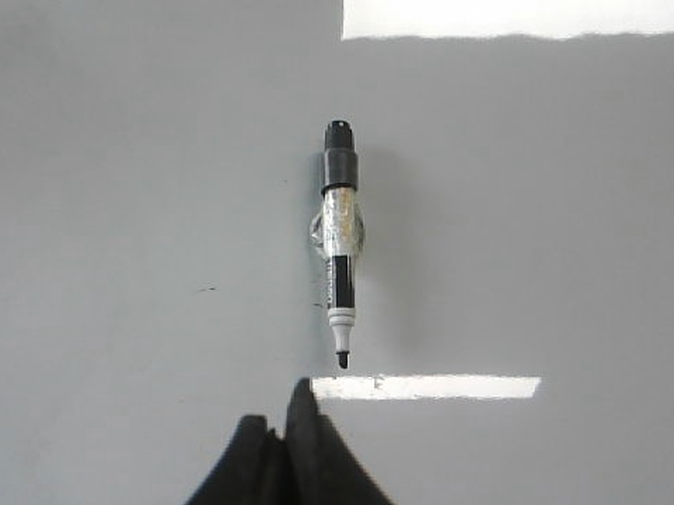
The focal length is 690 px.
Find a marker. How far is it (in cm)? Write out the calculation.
Pixel: (338, 232)
Edge pixels: (337, 121), (337, 362)
Size in pixels = 362 - 121 = 241 px
True size ~ 13.0 cm
Distance from the camera = focal length * true size / size in pixels = 690 * 13.0 / 241 = 37.2 cm
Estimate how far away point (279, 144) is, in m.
0.40
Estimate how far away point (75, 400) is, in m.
0.36
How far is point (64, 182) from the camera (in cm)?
39.1
